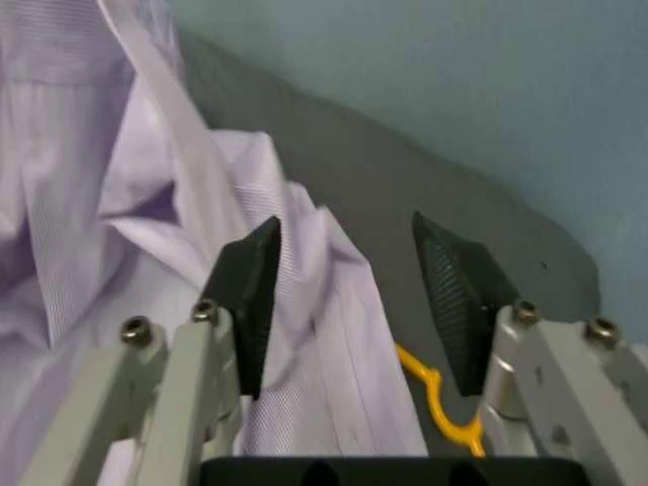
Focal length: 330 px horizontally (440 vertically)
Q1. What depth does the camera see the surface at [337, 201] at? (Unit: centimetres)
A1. 42.4 centimetres

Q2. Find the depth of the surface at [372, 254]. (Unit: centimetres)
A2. 39.3 centimetres

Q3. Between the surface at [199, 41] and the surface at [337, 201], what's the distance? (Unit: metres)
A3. 0.341 metres

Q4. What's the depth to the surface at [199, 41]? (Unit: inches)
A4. 21.8 inches

